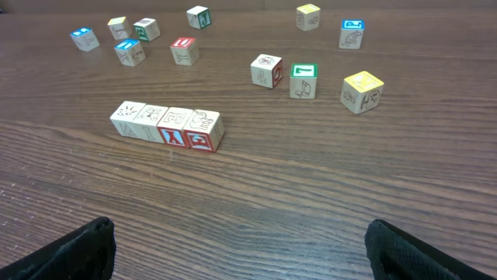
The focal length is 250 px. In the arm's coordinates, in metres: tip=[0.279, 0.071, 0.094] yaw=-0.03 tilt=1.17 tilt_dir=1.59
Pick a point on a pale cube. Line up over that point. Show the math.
Pale cube: pixel (363, 85)
Going straight down, the gripper lands: below the image
Gap right in the image ≈ 0.112 m
Gap up in the image ≈ 0.179 m
Image right, in the arm's axes = (cos(yaw), sin(yaw)) = (cos(-0.03), sin(-0.03)) = (1.000, -0.030)
Image up, in the arm's axes = (-sin(yaw), cos(yaw)) = (0.030, 1.000)
Move = gap right × image right + gap up × image up = 0.112 × (1.000, -0.030) + 0.179 × (0.030, 1.000) = (0.117, 0.176) m
Target = tip + move = (0.279, 0.071) + (0.117, 0.176) = (0.396, 0.247) m
Length of the move = √(0.117² + 0.176²) = 0.211 m
Already lined up (within 0.02 m)? 0.211 ≥ 0.02, so no
